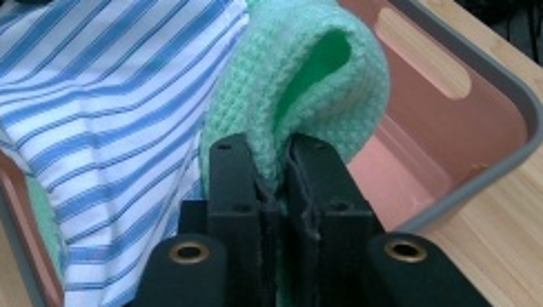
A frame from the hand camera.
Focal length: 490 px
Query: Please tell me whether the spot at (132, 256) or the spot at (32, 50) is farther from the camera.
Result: The spot at (32, 50)
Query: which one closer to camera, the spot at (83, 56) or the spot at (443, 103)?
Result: The spot at (83, 56)
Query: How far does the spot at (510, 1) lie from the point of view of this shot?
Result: 1482mm
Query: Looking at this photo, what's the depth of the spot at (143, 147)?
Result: 131mm
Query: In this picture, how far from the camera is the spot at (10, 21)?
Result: 136mm
